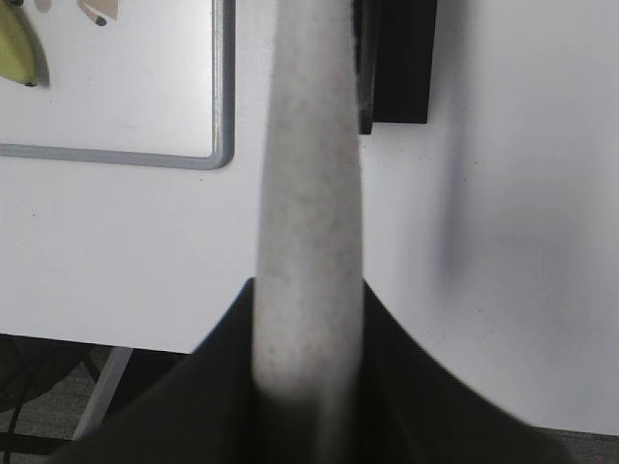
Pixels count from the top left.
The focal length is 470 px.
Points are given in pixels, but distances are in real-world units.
Pixel (x=199, y=191) and pixel (x=414, y=311) sit about 6.1 inches from each other.
The distance from the camera to pixel (x=414, y=311) is 11.8 inches.
Pixel (x=204, y=166) is at a depth of 11.3 inches.
In terms of distance to the camera, between pixel (x=230, y=293) and pixel (x=527, y=123) the larger belongs to pixel (x=230, y=293).
The distance between the lens and pixel (x=36, y=410) is 52.3 inches.
